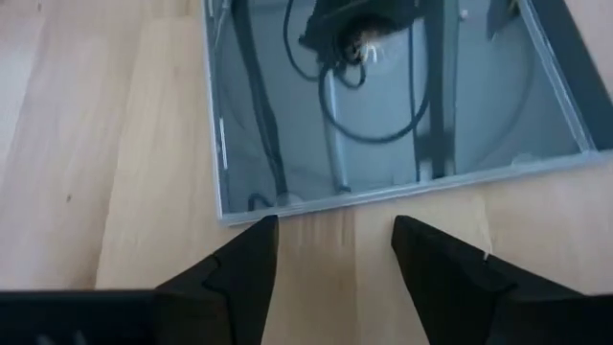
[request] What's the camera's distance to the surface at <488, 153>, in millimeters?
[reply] It's about 115 millimeters away.
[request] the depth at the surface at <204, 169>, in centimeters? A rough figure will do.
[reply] Around 12 centimeters.
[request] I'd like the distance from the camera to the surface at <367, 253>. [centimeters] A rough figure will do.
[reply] Roughly 11 centimeters.
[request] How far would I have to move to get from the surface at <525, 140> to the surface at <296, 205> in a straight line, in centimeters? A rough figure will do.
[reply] Around 9 centimeters, point to point.
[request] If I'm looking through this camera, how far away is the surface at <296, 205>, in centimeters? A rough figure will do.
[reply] About 12 centimeters from the camera.
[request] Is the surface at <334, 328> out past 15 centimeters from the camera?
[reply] no
